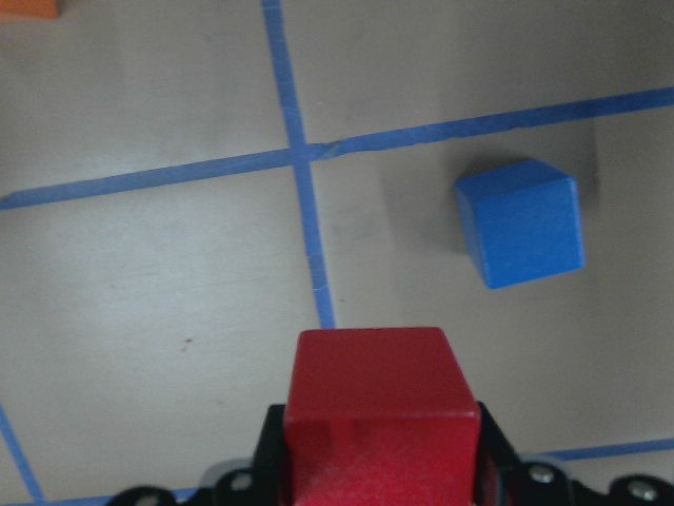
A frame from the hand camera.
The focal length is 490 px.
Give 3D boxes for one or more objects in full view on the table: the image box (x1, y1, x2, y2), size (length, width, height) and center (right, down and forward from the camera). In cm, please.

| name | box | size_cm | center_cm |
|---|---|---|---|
| blue block | [455, 160, 584, 289] | [5.1, 5.0, 5.1] | [9.3, -1.8, 26.2] |

